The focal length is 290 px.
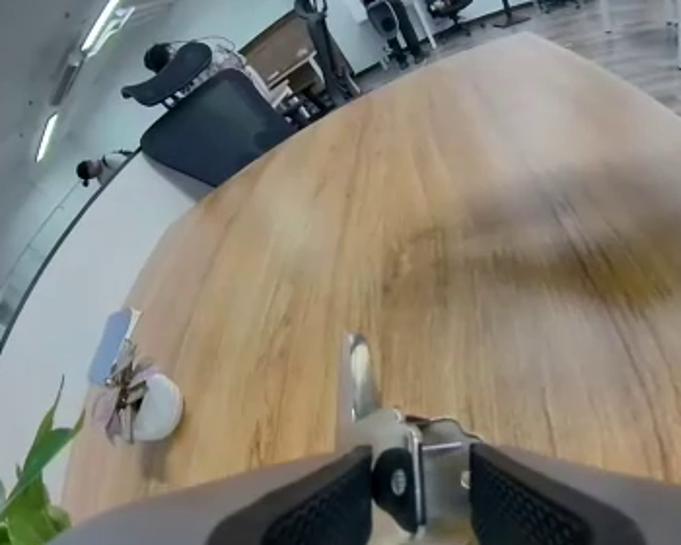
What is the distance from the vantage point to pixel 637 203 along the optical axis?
11.6 centimetres

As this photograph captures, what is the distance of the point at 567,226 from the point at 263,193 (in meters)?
0.432

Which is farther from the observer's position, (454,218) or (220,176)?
(220,176)

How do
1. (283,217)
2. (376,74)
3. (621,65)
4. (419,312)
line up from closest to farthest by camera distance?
(419,312)
(283,217)
(621,65)
(376,74)

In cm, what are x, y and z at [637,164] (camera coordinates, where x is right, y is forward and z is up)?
(19.0, 12.8, 8.0)

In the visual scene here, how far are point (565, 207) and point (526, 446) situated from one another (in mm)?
144

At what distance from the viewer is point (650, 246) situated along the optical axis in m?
0.099

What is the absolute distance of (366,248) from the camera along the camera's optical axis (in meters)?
0.236

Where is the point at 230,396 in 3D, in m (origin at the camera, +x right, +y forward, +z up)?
(-0.093, 0.231, -0.098)

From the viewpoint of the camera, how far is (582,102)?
7.64 inches

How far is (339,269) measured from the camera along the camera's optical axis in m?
0.240

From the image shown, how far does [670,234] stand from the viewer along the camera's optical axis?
0.094 meters

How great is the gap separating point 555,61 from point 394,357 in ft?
1.330

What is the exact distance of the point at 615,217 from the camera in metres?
0.121

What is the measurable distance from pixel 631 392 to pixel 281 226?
1.156 feet

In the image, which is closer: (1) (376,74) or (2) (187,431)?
(2) (187,431)

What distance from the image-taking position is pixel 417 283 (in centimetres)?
18.3

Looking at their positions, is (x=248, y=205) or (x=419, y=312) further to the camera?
(x=248, y=205)

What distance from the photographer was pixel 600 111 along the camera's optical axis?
6.85 inches

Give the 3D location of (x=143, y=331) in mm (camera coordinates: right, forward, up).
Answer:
(-332, 463, -90)

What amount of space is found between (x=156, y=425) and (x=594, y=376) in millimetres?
325

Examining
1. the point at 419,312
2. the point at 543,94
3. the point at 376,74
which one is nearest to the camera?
the point at 419,312

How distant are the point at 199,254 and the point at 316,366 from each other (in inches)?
14.99
